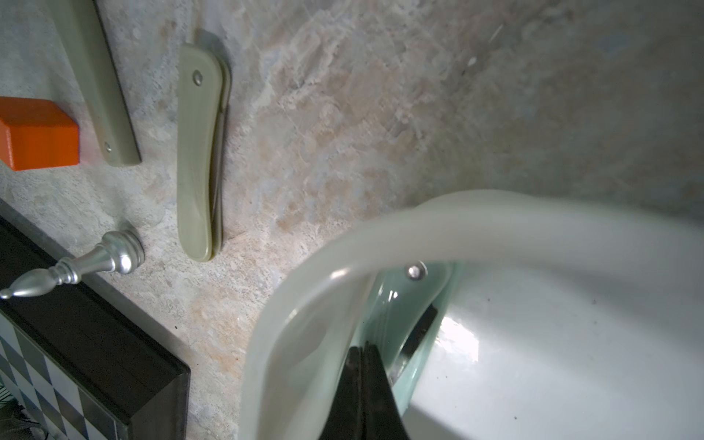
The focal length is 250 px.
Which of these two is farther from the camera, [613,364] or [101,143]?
[101,143]

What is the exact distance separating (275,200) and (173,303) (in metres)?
0.120

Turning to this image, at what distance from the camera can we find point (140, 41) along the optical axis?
0.362 ft

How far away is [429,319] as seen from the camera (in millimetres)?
102

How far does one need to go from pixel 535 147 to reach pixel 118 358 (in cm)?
29.5

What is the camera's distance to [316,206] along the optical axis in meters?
0.107

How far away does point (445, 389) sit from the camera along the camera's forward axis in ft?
0.362

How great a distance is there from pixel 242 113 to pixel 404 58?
0.069 metres

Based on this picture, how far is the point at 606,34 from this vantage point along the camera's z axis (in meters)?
0.064

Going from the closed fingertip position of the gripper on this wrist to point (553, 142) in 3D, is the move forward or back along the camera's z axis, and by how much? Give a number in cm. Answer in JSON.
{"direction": "back", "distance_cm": 2.1}

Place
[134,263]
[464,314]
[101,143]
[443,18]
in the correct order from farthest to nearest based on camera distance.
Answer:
1. [134,263]
2. [101,143]
3. [464,314]
4. [443,18]

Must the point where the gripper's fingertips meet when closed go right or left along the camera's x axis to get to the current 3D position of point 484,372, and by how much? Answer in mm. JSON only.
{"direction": "right", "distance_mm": 52}

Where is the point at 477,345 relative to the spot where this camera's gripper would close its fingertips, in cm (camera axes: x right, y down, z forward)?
(4.8, -0.3, 0.3)

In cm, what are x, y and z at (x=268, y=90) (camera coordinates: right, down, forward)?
(-3.5, -4.7, 9.8)

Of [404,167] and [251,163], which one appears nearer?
[404,167]

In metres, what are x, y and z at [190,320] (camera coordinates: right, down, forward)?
(-0.113, 0.065, 0.167)

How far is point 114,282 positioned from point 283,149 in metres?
0.187

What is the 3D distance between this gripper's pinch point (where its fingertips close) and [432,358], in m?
0.035

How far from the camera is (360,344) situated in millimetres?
100

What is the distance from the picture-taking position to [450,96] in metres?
0.079

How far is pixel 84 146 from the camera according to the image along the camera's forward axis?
0.145m

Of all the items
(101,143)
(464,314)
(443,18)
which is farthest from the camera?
(101,143)

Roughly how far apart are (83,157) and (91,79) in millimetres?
50

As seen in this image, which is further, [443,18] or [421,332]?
[421,332]

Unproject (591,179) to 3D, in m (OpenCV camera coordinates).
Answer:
(0.070, -0.011, 0.074)

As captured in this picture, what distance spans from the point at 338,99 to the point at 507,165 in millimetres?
61

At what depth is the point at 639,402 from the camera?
8.5 centimetres
